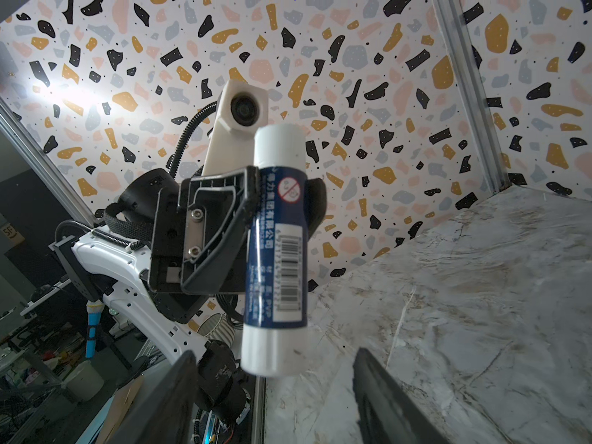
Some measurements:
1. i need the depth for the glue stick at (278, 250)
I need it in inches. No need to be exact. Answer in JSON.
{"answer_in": 4}
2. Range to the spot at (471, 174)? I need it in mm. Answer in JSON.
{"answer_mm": 717}
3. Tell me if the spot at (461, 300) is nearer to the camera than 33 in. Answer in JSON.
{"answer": true}
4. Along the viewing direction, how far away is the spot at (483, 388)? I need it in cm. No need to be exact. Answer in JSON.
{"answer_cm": 35}
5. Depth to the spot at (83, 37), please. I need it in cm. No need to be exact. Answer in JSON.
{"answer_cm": 56}
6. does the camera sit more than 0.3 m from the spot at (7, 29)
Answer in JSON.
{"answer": true}
